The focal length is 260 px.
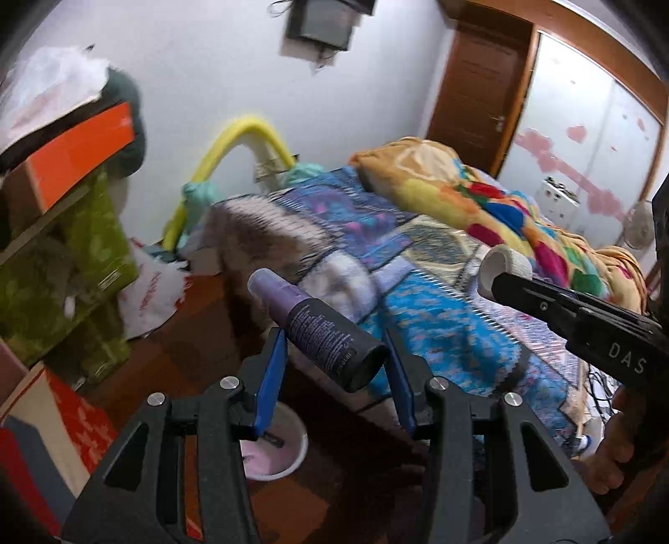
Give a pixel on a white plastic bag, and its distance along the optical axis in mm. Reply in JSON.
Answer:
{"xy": [150, 293], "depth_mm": 677}

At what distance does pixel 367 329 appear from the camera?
39.0 cm

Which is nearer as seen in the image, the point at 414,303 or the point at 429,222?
the point at 414,303

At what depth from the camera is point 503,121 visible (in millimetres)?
1979

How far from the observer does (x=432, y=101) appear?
2.38 meters

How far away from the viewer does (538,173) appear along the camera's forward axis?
160.6 centimetres

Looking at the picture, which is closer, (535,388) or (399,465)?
(535,388)

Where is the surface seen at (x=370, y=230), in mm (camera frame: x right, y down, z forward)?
(67, -76, 488)

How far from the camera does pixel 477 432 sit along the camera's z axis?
6.0cm

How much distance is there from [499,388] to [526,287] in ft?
1.08

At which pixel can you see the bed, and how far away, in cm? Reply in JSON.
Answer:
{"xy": [439, 301], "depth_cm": 40.7}

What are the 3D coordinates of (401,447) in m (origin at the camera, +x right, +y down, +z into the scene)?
(0.193, 0.522, 0.606)

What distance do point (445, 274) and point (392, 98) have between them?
2051 millimetres

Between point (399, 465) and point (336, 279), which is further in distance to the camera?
point (399, 465)

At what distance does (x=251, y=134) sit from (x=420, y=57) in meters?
2.04

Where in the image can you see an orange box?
(75, 151)

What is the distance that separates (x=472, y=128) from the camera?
225.3 cm

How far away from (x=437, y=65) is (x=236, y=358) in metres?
3.35

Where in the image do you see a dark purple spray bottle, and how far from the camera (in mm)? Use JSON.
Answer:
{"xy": [317, 331], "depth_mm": 106}

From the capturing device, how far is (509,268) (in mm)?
131

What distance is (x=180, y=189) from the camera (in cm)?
90.5
